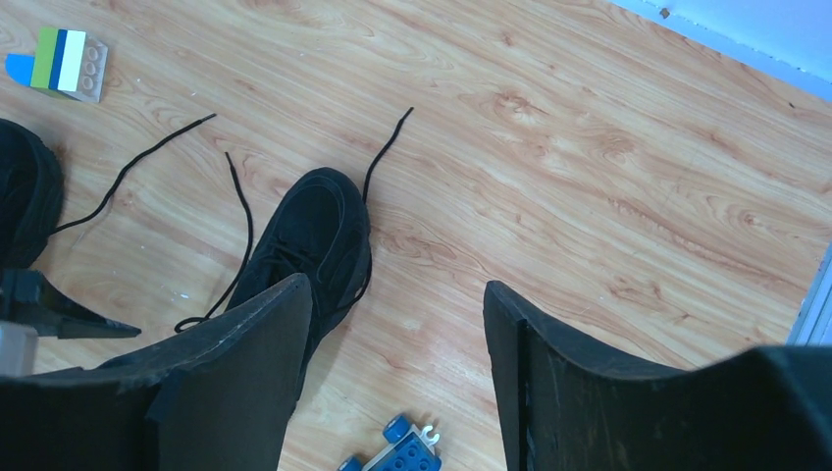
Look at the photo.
Operator: I need to line up with the shoe seen at [313, 242]. How far sideways? Answer in a sentence.
Robot: Relative to the jaws, the side-to-side position of the shoe seen at [313, 242] is 8.2 cm left.
Operator: Would a 31 cm advance of the TCP along its approach vector fall short of the shoe seen at [313, 242]?
Robot: no
